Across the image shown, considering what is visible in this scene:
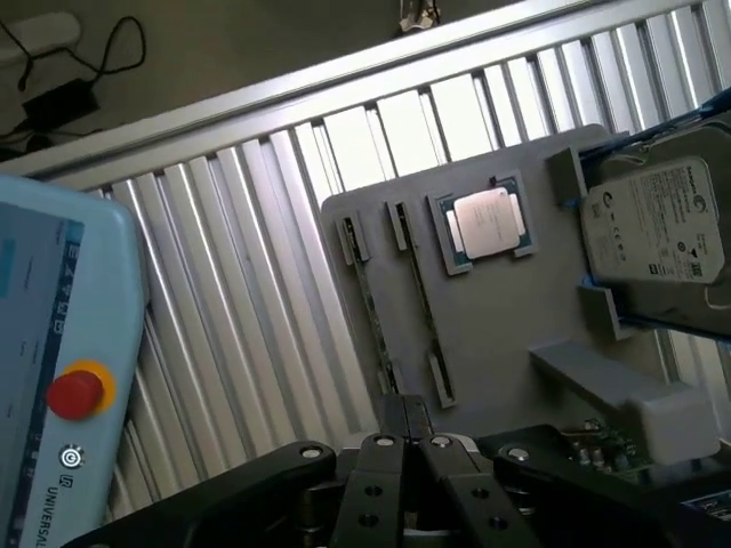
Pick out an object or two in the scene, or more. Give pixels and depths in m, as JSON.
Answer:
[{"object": "hard drive", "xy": [657, 222], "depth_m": 0.232}]

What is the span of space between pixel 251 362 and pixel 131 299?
0.093 m

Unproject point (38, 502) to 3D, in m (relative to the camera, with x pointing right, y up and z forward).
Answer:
(-0.223, -0.153, 0.304)

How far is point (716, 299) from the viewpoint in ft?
0.681

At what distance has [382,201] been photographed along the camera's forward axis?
1.042 ft

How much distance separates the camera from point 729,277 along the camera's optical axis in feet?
0.645

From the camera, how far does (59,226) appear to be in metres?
0.290

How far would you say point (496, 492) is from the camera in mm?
84

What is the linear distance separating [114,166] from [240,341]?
0.518 feet

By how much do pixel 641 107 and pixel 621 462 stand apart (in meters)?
0.243

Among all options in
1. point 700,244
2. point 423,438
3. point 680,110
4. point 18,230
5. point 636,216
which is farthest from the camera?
point 680,110

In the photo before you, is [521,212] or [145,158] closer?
[521,212]

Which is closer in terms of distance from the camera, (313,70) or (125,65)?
(313,70)

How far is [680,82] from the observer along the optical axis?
31.9cm

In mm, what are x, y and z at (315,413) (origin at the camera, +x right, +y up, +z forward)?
(-36, -100, 334)

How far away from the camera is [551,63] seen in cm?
31.8

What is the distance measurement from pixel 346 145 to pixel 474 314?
152mm

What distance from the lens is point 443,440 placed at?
11.4 centimetres
